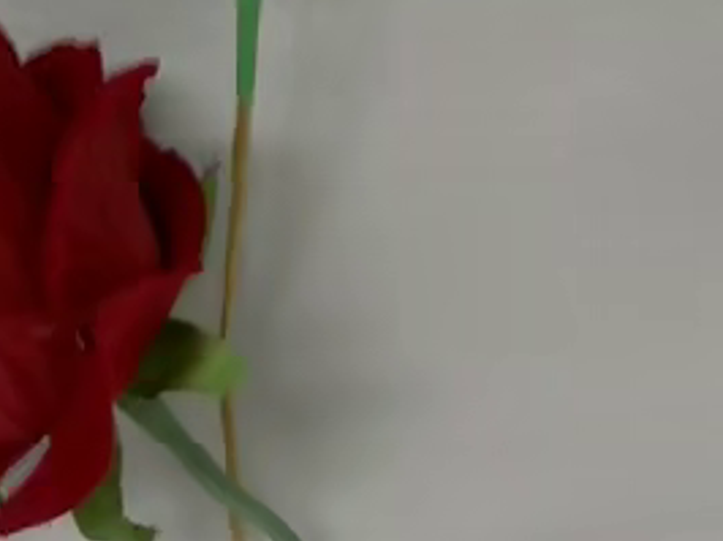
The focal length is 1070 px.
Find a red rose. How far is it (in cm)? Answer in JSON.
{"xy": [17, 305], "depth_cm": 16.5}
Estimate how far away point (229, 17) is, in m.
0.230
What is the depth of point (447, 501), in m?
0.248
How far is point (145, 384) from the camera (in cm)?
18.7
